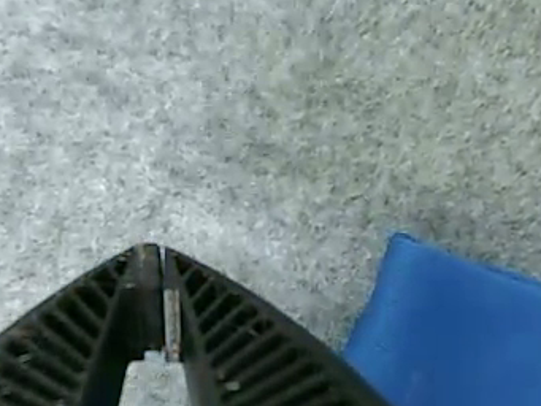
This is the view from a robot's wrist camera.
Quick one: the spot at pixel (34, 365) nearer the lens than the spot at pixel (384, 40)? yes
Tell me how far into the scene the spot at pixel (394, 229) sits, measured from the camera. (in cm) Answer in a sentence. The camera's distance to the spot at pixel (394, 229) comes out to 15.5 centimeters.
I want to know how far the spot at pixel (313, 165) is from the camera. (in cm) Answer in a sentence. As far as I can tell, the spot at pixel (313, 165) is 14.8 centimeters from the camera.
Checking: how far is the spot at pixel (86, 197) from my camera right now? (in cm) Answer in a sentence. Relative to the camera, the spot at pixel (86, 197) sits at a depth of 14.6 centimeters.
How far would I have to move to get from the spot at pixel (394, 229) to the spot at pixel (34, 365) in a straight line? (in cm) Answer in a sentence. Measured in 3D, the distance from the spot at pixel (394, 229) to the spot at pixel (34, 365) is 8.3 centimeters.
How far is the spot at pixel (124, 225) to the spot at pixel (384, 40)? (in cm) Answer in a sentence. Going straight from the spot at pixel (124, 225) to the spot at pixel (384, 40) covers 6.4 centimeters.
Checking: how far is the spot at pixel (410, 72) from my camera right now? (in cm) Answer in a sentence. The estimated depth of the spot at pixel (410, 72) from the camera is 14.5 centimeters.
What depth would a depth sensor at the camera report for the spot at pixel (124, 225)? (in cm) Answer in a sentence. The z-distance from the camera to the spot at pixel (124, 225) is 14.9 centimeters.
